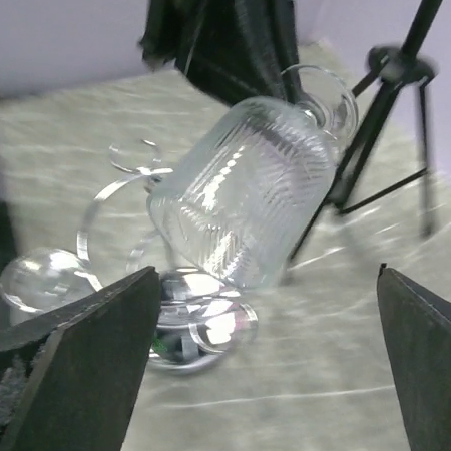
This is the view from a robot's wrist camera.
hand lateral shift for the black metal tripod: right by 0.124 metres
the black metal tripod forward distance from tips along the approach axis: 0.313 metres
